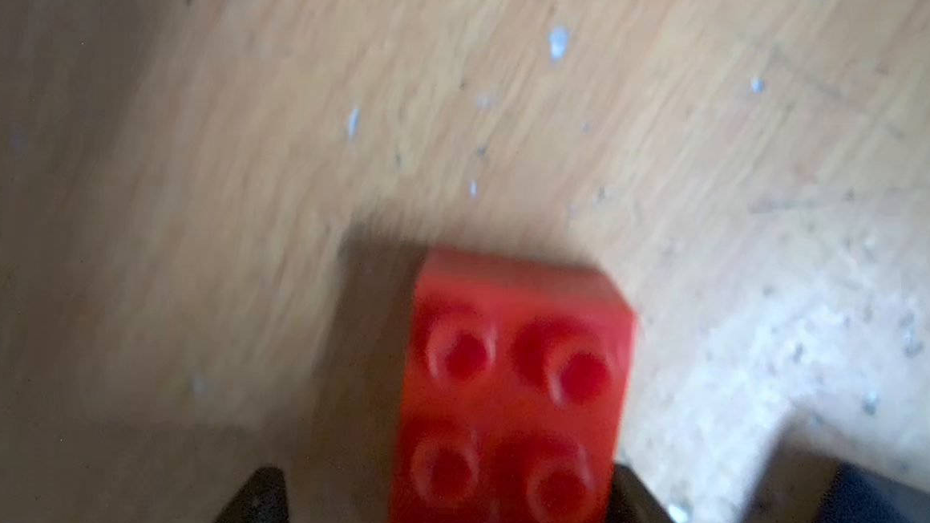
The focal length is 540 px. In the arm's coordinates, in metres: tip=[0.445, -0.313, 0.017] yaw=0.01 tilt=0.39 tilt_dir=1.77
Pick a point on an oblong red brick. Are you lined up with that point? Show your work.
Oblong red brick: pixel (502, 447)
Spot straight below the gripper: (430, 490)
Error right in the image ≈ 0.011 m
Error up in the image ≈ 0.016 m
Image right, in the arm's axes = (cos(yaw), sin(yaw)) = (cos(0.01), sin(0.01)) = (1.000, 0.010)
Image up, in the arm's axes = (-sin(yaw), cos(yaw)) = (-0.010, 1.000)
Move = error right × image right + error up × image up = 0.011 × (1.000, 0.010) + 0.016 × (-0.010, 1.000) = (0.011, 0.016) m
Target = tip + move = (0.445, -0.313) + (0.011, 0.016) = (0.456, -0.297) m
Length of the move = √(0.011² + 0.016²) = 0.019 m
Lined up (within 0.02 m)? 0.019 < 0.02, so yes
